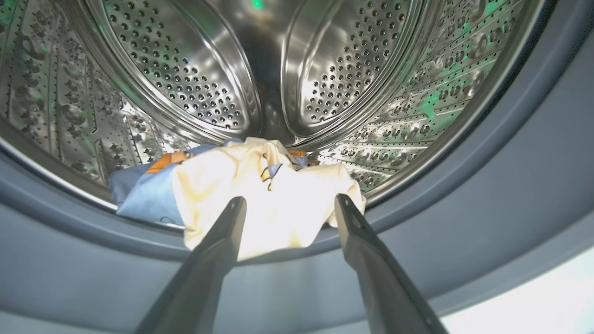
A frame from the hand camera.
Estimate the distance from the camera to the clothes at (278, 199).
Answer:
approximately 5.9 inches
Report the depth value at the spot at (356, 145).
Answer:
approximately 15.2 inches
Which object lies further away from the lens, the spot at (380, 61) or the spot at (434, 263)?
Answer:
the spot at (380, 61)
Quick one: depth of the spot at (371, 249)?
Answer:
approximately 2.8 inches
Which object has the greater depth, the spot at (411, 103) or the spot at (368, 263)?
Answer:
the spot at (411, 103)
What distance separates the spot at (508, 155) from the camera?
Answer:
approximately 4.3 inches
